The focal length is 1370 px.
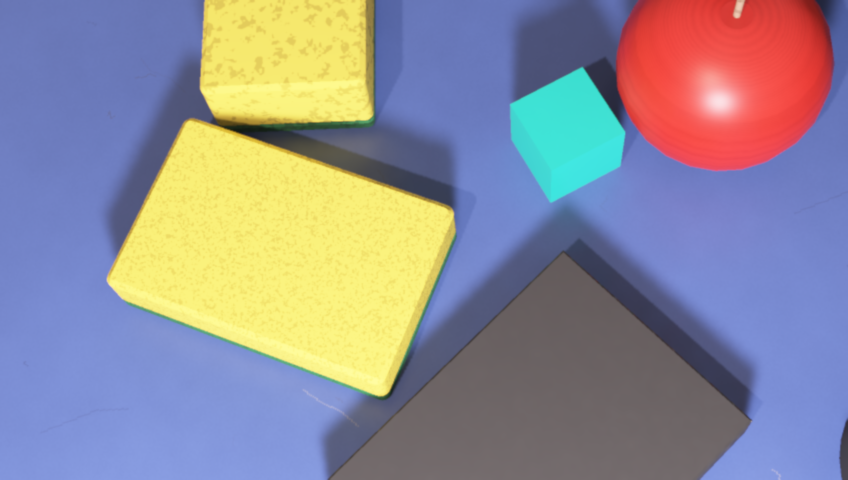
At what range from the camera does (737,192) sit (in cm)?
51.6

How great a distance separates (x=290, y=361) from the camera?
0.495 meters

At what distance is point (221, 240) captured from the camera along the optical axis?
0.497 metres

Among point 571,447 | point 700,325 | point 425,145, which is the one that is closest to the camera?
point 571,447

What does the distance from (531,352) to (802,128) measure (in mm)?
123

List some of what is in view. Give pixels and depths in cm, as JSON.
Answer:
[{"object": "block", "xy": [566, 134], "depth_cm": 49.6}]

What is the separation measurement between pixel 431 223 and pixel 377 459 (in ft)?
0.285

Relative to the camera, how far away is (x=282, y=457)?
1.617ft

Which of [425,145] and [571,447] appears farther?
[425,145]

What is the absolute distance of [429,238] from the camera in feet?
1.611

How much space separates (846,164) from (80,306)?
0.969 feet

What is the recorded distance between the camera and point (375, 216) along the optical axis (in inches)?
19.51

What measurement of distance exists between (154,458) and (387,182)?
0.136 m

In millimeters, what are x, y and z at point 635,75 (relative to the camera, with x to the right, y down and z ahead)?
(74, -58, 480)

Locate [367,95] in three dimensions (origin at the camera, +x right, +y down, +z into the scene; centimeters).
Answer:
(-2.1, -5.4, 51.4)

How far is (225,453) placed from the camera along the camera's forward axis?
1.624ft

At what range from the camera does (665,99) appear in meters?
0.471

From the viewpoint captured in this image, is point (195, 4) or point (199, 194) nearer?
point (199, 194)
